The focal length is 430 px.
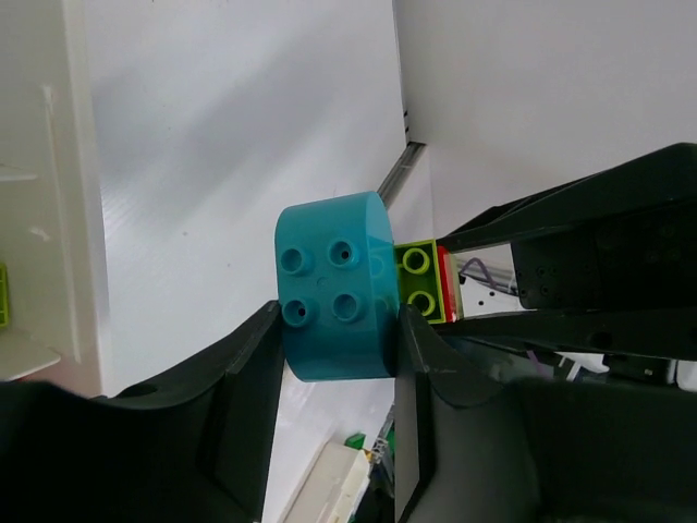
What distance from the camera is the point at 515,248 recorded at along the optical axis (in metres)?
0.24

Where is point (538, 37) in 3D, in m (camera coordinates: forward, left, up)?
(0.561, -0.252, 0.302)

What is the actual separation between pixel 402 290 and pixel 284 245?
6.1 cm

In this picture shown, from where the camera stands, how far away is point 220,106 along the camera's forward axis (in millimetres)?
336

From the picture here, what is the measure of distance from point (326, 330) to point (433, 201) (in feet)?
2.53

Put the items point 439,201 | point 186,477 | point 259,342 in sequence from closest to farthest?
point 186,477 → point 259,342 → point 439,201

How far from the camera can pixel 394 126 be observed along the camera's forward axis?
64.3 cm

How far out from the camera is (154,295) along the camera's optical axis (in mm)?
322

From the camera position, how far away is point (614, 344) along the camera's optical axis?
17.4 centimetres

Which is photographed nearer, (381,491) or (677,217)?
(677,217)

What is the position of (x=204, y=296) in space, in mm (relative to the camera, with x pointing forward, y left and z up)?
(370, 125, -27)

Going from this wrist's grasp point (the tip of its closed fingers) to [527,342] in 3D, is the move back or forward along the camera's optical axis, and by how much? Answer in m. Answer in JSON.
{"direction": "forward", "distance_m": 0.056}

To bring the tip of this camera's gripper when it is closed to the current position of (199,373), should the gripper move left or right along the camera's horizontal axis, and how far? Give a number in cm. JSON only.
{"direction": "left", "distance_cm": 2.4}

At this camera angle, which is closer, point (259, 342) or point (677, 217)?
point (259, 342)

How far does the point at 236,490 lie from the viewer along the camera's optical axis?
3.33 inches

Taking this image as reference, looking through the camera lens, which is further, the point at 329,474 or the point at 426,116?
the point at 426,116

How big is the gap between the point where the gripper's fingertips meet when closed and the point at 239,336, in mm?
46

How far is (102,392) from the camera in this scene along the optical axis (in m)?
0.20

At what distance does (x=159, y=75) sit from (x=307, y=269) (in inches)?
8.94

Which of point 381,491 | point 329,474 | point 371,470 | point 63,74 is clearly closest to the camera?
point 63,74

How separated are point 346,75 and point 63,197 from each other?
0.39m

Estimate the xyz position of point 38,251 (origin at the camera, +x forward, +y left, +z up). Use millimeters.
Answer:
(191, 140, 6)

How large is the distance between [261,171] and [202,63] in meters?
0.11

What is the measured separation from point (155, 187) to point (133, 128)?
0.04m

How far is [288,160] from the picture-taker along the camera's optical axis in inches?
16.91

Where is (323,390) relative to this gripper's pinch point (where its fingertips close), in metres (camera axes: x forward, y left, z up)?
(0.488, 0.031, -0.170)

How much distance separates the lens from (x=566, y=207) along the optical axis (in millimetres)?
183
